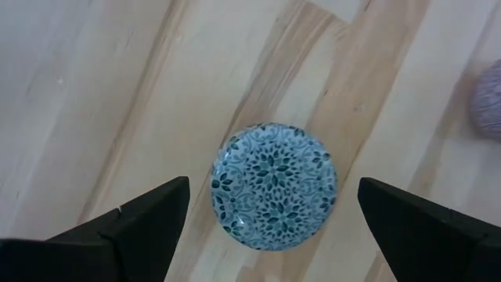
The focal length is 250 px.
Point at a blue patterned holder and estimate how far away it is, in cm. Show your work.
Pixel: (274, 187)
Endpoints: (273, 123), (273, 250)
Size in the image = 250 − 123 = 127 px
True size ≈ 7.1 cm
Depth = focal length × true size / size in the image = 250 × 7.1 / 127 = 14.0 cm
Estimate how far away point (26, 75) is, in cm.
14.6
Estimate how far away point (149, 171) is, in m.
0.17
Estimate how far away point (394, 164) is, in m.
0.21
